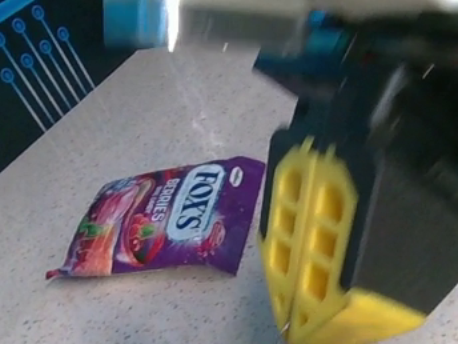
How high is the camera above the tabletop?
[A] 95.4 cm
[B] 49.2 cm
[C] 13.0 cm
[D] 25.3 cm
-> [D] 25.3 cm
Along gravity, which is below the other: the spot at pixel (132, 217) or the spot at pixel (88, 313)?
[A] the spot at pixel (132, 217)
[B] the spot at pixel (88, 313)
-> [B] the spot at pixel (88, 313)
